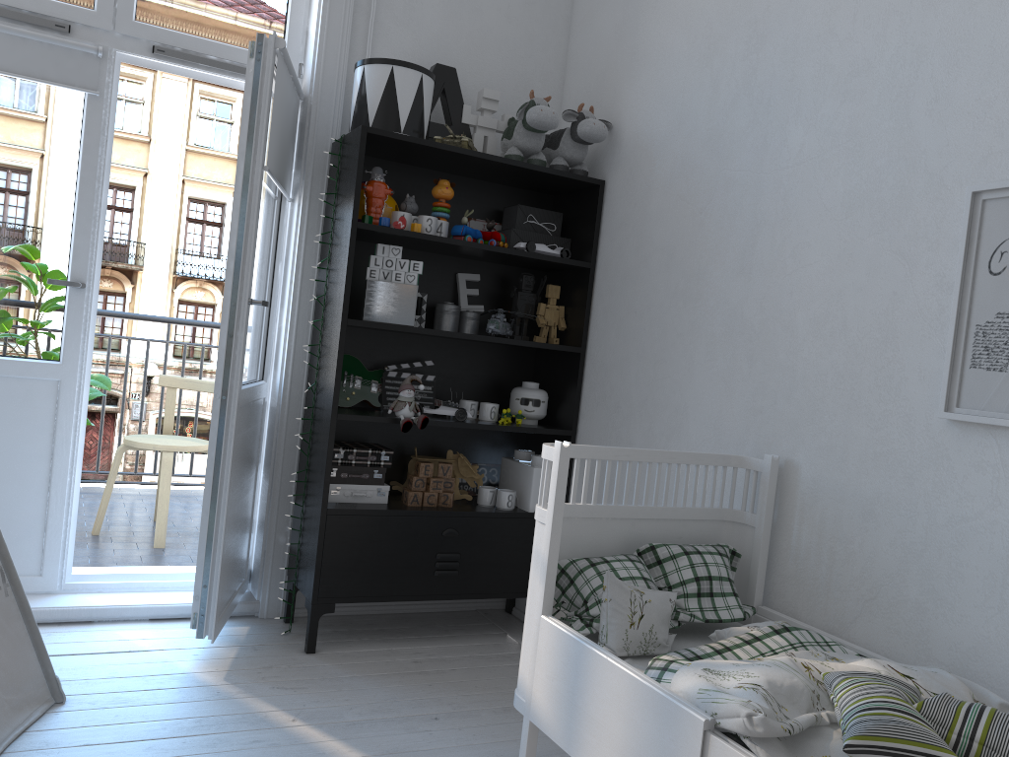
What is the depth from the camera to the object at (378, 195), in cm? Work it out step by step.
Edge pixels: (376, 166), (378, 224)
Physical size across the line of sight ≈ 19.0 cm
Apparent size = sqrt((378 - 376)^2 + (224 - 166)^2) = 58 px
Focal length ≈ 870 px
Depth = focal length * physical size / apparent size = 870 * 19.0 / 58 = 285.0 cm
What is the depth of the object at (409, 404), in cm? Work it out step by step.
Edge pixels: (409, 376), (419, 429)
Physical size across the line of sight ≈ 17.8 cm
Apparent size = sqrt((419 - 409)^2 + (429 - 376)^2) = 54 px
Depth = focal length * physical size / apparent size = 870 * 17.8 / 54 = 286.8 cm
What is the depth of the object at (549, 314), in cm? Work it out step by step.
Edge pixels: (555, 284), (549, 343)
Physical size across the line of sight ≈ 22.0 cm
Apparent size = sqrt((555 - 549)^2 + (343 - 284)^2) = 59 px
Depth = focal length * physical size / apparent size = 870 * 22.0 / 59 = 324.4 cm
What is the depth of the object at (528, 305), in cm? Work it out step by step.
Edge pixels: (533, 275), (514, 338)
Physical size across the line of sight ≈ 24.6 cm
Apparent size = sqrt((533 - 514)^2 + (338 - 275)^2) = 66 px
Depth = focal length * physical size / apparent size = 870 * 24.6 / 66 = 324.3 cm
